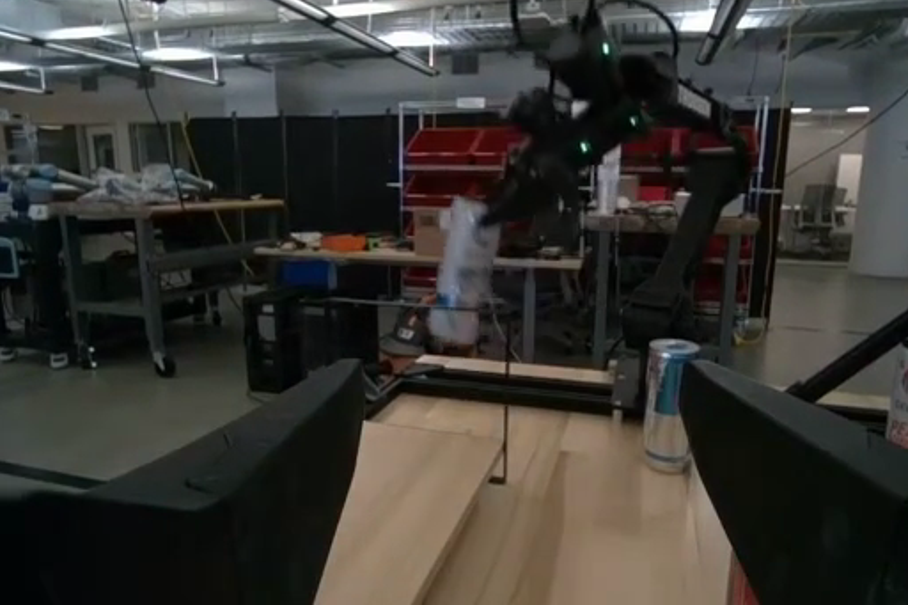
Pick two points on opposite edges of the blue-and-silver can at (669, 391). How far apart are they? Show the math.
Physical size ≈ 14.2 cm
Edge pixels: (662, 471), (675, 340)
Size in the image = √((675 − 662)² + (471 − 340)²) = 132 px
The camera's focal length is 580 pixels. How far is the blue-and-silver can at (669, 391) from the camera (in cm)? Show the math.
Depth = focal length × physical size / size in the image = 580 × 14.2 / 132 = 62.4 cm
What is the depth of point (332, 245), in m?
3.382
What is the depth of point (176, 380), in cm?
341.5
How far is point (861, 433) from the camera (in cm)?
7.6
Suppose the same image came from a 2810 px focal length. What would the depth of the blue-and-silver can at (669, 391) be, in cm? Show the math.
Depth = focal length × physical size / size in the image = 2810 × 14.2 / 132 = 302.3 cm
